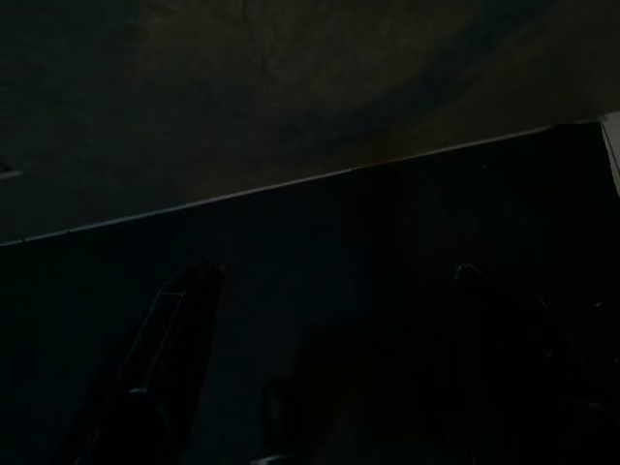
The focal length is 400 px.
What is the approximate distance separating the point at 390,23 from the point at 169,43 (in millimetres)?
152

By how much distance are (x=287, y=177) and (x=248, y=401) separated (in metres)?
0.38

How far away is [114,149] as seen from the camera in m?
0.38

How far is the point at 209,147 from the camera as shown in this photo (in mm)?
428

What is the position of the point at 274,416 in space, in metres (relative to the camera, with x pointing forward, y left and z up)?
(0.651, 0.059, -0.309)

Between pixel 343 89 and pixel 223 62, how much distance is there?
0.399 feet

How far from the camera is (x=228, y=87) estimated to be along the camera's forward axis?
0.31 m

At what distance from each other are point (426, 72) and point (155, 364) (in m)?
0.36

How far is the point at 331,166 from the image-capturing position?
599 millimetres

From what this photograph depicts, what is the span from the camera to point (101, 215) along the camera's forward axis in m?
0.60

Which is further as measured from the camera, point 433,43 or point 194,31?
point 433,43

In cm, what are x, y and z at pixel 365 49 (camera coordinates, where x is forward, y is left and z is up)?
(30.4, -4.3, 13.9)

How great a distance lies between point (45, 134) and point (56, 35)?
0.13 metres

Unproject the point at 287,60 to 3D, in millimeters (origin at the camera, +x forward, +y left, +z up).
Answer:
(293, 17, 126)

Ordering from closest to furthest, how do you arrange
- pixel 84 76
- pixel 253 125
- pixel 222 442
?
pixel 84 76 → pixel 253 125 → pixel 222 442

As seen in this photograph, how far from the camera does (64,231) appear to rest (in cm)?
64.4

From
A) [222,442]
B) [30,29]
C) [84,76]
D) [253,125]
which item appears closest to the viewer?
[30,29]

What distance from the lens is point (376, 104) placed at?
0.41 metres

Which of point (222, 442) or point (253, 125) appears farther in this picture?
point (222, 442)

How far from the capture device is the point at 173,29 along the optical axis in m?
0.24

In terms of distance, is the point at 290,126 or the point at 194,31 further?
the point at 290,126

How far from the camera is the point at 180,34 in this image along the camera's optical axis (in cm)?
24.1

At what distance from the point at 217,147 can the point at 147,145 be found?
74 millimetres
